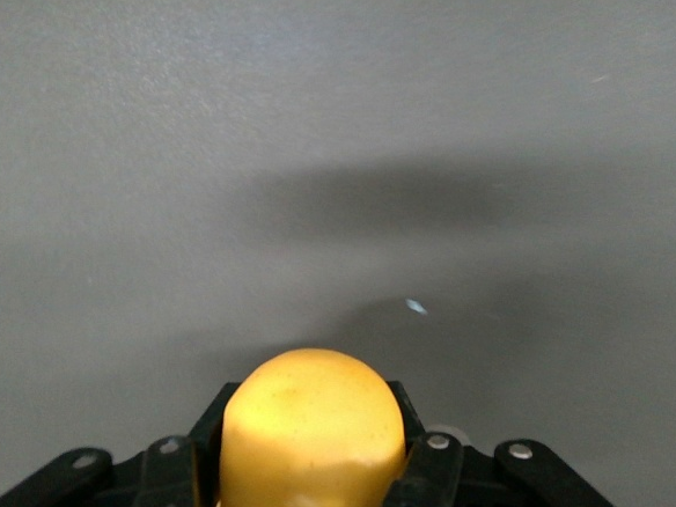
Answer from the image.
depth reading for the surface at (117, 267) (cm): 19.0
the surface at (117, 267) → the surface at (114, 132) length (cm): 5.6
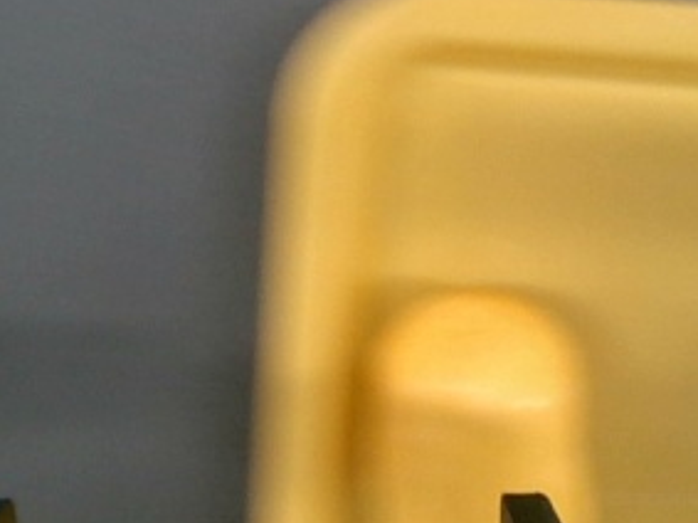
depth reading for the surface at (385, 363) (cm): 25.7
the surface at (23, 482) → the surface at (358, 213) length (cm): 14.0
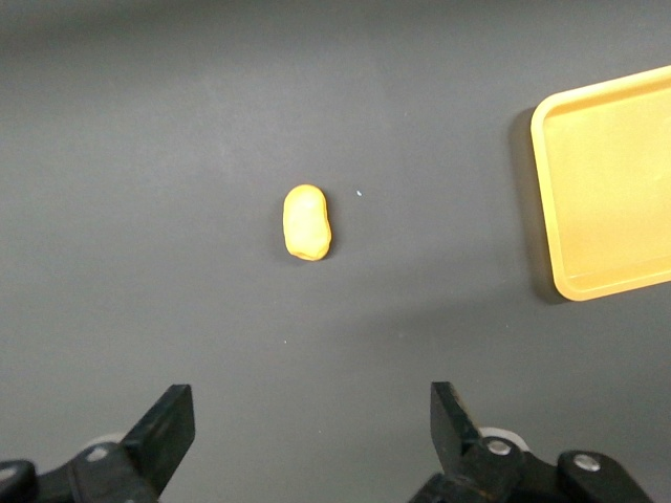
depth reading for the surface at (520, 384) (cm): 57.6
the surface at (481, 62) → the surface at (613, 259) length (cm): 31.6
